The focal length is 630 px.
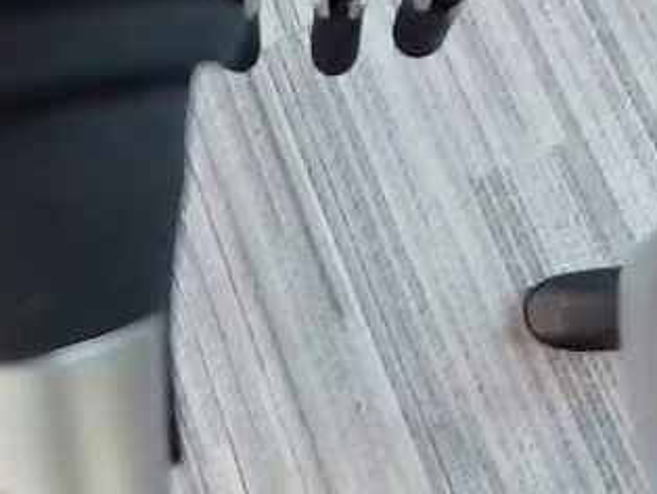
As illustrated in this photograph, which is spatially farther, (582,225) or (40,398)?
(582,225)

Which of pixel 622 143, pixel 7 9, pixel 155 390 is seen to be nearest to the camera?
pixel 7 9

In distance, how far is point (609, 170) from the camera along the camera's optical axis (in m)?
0.547

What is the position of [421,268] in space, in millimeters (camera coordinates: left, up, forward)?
(-80, -18, 579)

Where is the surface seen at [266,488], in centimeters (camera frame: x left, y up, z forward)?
(6.0, -22.8, 60.8)

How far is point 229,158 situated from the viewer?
631 mm

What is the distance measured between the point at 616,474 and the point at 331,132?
364mm

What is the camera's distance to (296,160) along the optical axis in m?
0.613

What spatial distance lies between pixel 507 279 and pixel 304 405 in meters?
0.214

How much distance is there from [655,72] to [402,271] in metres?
0.256

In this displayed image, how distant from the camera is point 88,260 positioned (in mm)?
51

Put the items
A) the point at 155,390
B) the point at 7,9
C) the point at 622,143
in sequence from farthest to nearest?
1. the point at 622,143
2. the point at 155,390
3. the point at 7,9

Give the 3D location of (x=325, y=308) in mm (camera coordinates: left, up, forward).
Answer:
(4, -57, 600)

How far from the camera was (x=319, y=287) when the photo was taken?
1.975ft

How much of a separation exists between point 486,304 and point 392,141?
165mm

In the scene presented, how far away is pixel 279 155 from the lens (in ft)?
2.024

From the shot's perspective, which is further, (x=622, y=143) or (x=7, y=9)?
(x=622, y=143)

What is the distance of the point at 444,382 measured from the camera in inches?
22.46

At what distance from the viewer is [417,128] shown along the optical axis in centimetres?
58.5

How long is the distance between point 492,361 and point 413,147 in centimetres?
19.6

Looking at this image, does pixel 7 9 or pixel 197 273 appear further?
pixel 197 273

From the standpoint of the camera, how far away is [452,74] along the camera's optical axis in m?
0.579

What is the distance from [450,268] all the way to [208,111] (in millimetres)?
286
